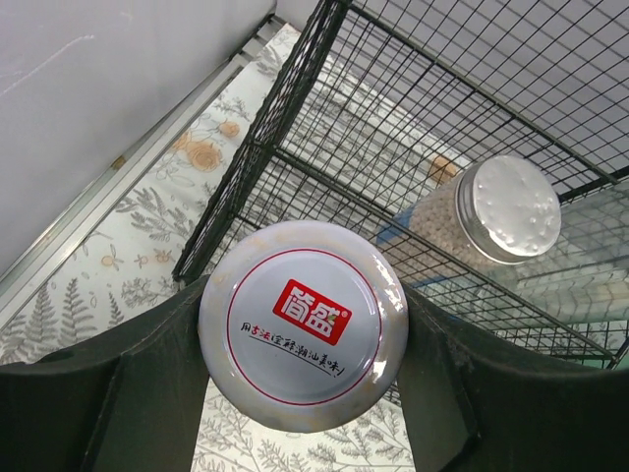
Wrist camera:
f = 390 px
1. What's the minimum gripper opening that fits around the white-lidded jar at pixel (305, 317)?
Somewhere near 6.1 cm.
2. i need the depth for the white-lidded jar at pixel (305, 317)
10.9 cm from the camera.
